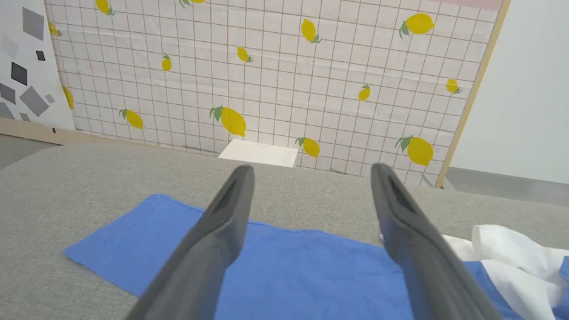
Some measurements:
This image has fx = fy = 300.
How far back is the surface at column 132, row 132 relative to the surface at column 380, row 129, as seen by the camera, in mm? No need to be exact. Leave out the unit.
Answer: 152
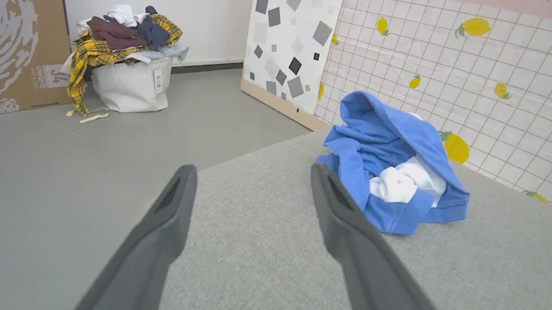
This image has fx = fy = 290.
How far back is the surface at column 144, row 26 relative to the surface at column 498, row 92, as seen by the camera, in mm? No need to be exact. Leave out the unit.
Answer: 245
